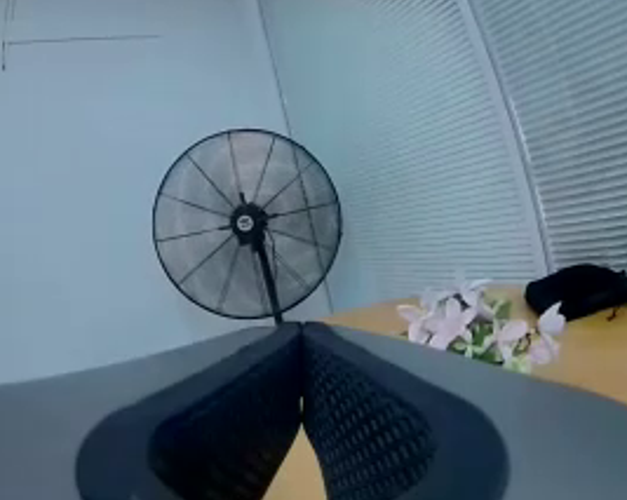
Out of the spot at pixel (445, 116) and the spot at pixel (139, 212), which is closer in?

Pretty sure it's the spot at pixel (445, 116).

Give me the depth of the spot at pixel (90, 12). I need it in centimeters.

Roughly 141cm.

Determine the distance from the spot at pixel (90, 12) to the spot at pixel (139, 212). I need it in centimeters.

About 115cm, straight-line.

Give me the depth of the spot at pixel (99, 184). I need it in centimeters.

That's 149cm.

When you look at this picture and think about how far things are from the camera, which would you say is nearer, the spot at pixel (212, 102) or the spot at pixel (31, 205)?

the spot at pixel (31, 205)

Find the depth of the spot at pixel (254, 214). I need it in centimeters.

147cm from the camera.

